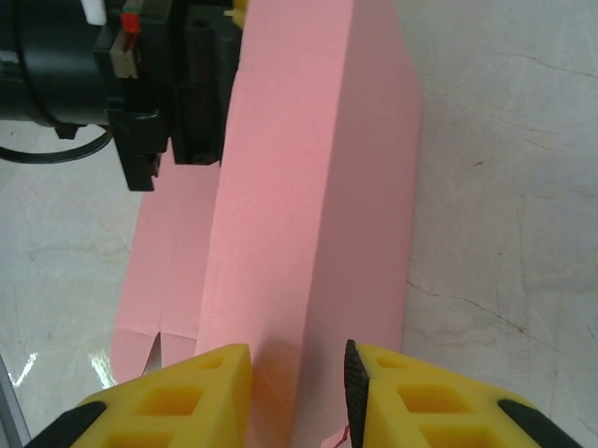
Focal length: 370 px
[request] Depth estimate for the spot at (24, 125), please.
A: 57.0 in
B: 14.2 in
C: 28.5 in
[reply] B: 14.2 in
[request] which is nearer, the spot at (61, 21) or the spot at (582, 53)
A: the spot at (582, 53)
B: the spot at (61, 21)
[reply] B: the spot at (61, 21)
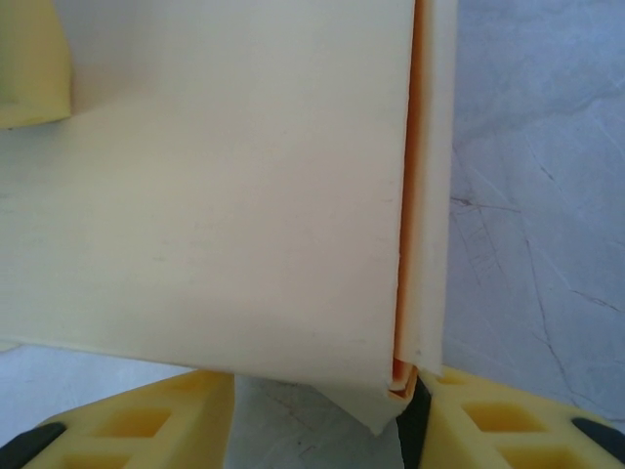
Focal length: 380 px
[request] Depth estimate for the spot at (550, 265), please.
A: 2.4 in
B: 0.9 in
C: 4.0 in
D: 1.4 in
[reply] C: 4.0 in
[request] which is nearer, the spot at (516, 421) or the spot at (397, 422)
A: the spot at (397, 422)
B: the spot at (516, 421)
[reply] B: the spot at (516, 421)
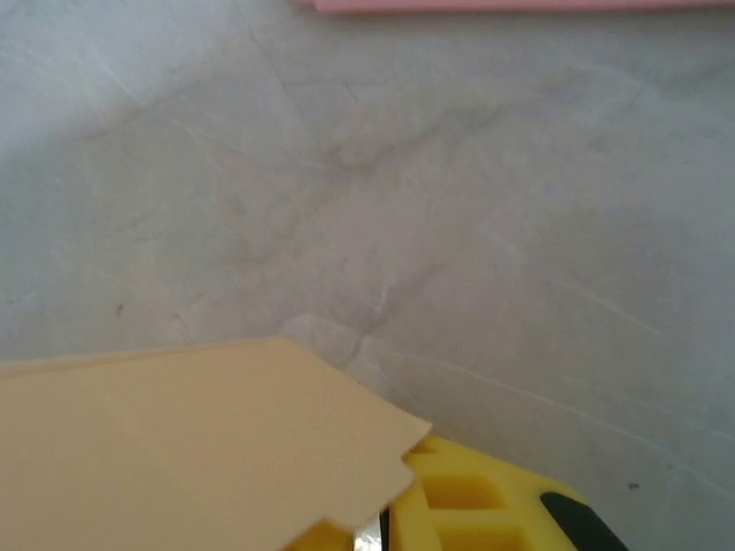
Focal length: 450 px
[request] Depth estimate for the spot at (523, 420), please.
A: 1.7 in
B: 3.4 in
[reply] B: 3.4 in
